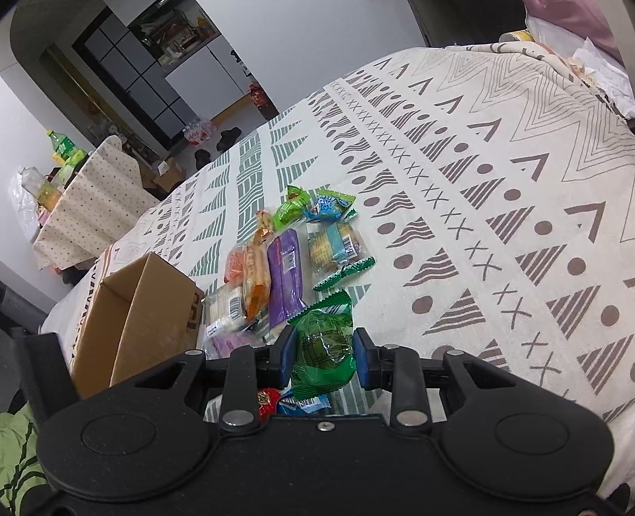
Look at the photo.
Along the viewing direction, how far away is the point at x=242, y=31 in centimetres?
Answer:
104.4 cm
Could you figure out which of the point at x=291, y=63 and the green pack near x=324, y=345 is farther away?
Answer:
the point at x=291, y=63
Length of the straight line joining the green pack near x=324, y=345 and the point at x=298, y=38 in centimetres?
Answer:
150.0 cm
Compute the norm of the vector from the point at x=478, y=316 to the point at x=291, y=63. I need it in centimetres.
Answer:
148.4 cm
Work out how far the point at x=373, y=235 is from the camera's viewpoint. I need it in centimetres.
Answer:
27.8 cm
